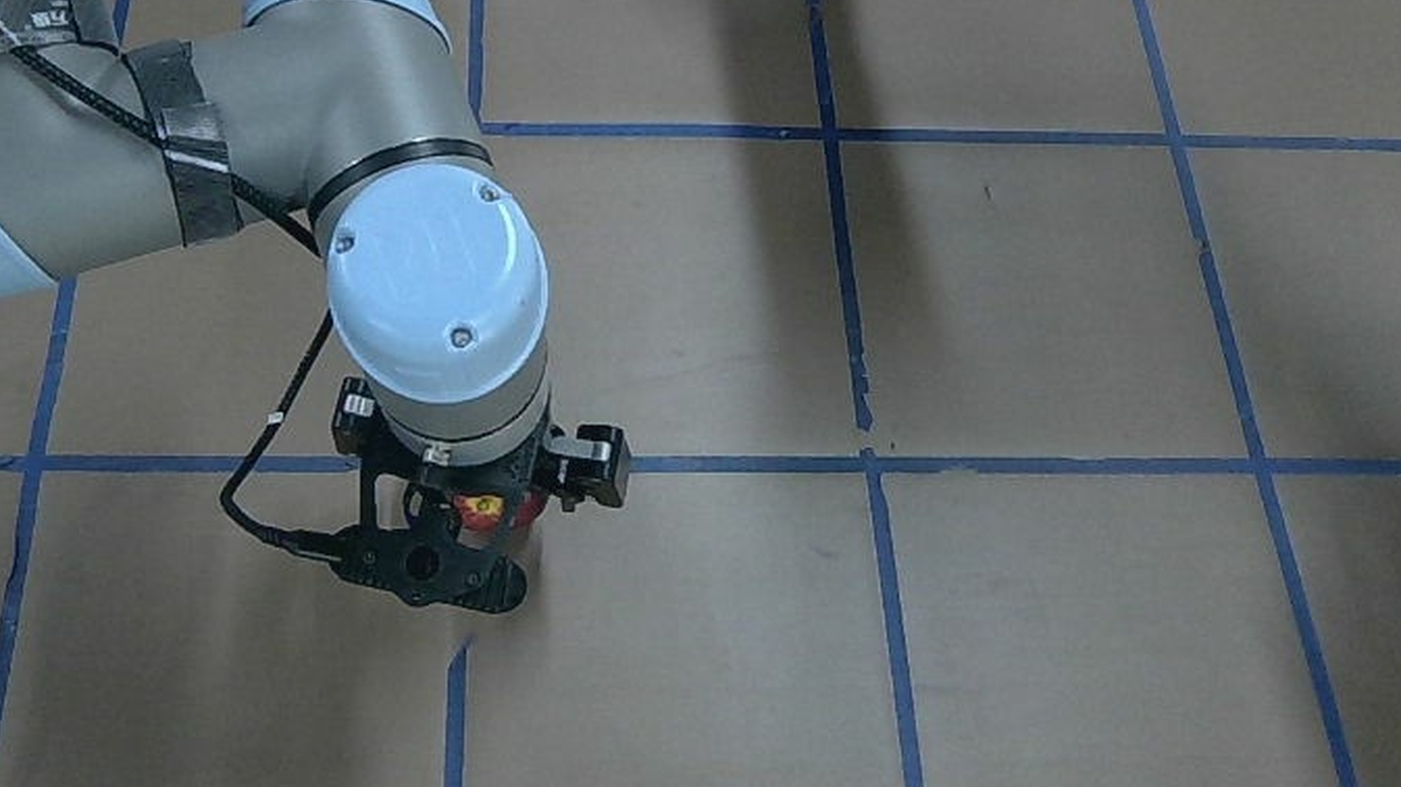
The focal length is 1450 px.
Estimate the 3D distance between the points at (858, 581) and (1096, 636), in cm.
13.6
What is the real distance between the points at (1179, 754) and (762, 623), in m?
0.234
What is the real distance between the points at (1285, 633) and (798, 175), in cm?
39.7
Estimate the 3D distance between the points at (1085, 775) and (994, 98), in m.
0.447
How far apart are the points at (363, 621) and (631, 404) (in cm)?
20.1
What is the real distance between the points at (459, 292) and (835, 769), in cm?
42.4
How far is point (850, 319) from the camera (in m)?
0.910
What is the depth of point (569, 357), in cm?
89.3
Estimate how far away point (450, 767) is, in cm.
76.8
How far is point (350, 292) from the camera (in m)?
0.499
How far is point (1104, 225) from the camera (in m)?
0.954
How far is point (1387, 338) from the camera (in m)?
0.923
